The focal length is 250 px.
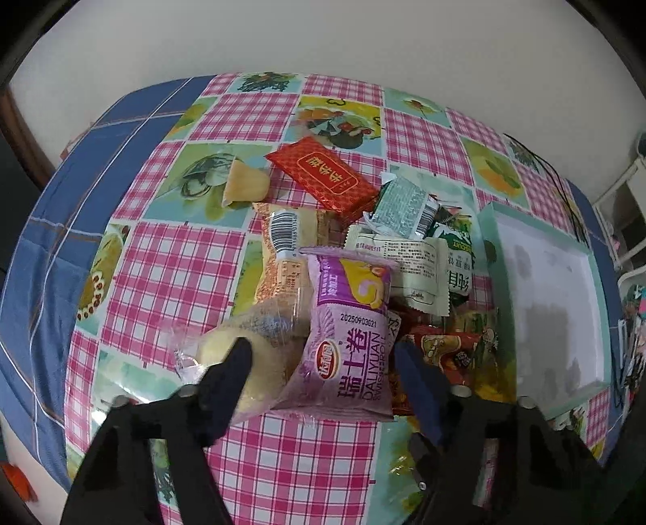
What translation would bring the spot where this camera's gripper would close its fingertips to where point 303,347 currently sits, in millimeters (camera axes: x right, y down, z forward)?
(-11, 9, 18)

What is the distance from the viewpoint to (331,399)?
106 mm

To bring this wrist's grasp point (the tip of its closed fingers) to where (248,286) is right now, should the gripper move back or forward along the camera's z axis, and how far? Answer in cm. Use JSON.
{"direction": "forward", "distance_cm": 5.7}

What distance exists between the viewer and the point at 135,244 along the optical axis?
189mm

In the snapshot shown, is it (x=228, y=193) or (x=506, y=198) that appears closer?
(x=228, y=193)

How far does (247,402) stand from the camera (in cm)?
12.4

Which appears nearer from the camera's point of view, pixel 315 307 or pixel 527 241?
pixel 315 307

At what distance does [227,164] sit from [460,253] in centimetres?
24.6

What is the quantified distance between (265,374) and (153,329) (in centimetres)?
11.3

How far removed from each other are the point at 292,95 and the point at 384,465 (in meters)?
0.441

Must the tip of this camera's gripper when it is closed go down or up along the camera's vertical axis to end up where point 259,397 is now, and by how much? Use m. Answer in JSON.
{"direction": "down", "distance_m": 0.032}

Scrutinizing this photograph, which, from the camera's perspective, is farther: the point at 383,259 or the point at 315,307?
the point at 383,259

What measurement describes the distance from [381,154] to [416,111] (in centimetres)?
15.2

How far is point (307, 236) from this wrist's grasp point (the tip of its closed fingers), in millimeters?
76

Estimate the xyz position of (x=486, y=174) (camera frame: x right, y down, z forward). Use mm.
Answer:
(234, -146, 273)

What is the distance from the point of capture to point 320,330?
116 mm

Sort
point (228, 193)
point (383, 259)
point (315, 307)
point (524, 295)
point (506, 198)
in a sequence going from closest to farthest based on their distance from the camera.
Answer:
1. point (315, 307)
2. point (383, 259)
3. point (228, 193)
4. point (524, 295)
5. point (506, 198)

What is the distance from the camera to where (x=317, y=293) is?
0.130 metres

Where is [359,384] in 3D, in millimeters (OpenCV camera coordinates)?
(17, 50, 107)

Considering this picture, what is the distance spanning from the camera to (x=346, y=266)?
13.6 cm

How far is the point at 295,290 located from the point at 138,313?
141mm

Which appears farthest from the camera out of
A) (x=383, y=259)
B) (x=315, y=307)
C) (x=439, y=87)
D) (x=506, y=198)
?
(x=439, y=87)

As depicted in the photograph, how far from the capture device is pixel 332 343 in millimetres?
112

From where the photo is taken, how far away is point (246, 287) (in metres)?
0.187

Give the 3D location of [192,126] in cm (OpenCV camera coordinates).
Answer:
(-17.5, -20.5, 25.7)

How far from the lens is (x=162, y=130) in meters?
0.256

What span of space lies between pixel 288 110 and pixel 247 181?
16.4cm
